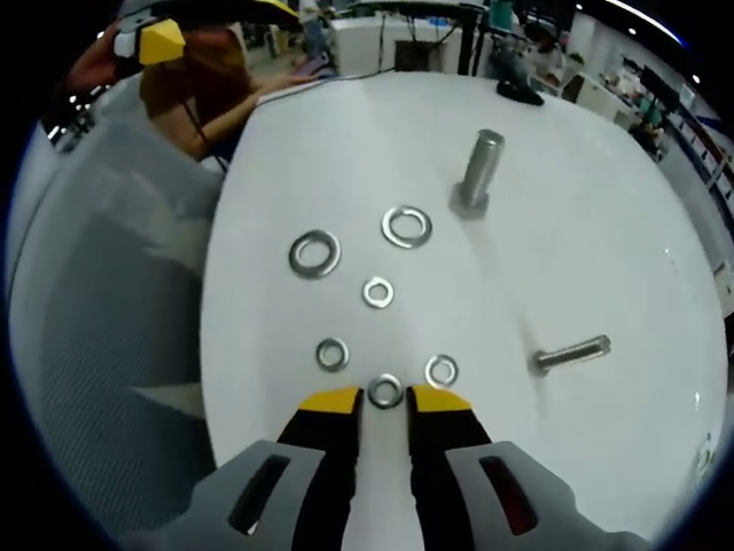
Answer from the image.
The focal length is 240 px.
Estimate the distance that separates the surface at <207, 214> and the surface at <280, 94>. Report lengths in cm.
26.6 cm.
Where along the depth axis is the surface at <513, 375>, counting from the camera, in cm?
12.2 cm.
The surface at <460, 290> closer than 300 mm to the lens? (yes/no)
Yes.
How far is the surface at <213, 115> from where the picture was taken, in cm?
41.5 cm.
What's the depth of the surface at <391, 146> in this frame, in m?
0.212 m.
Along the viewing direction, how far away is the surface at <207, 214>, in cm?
21.2 cm.
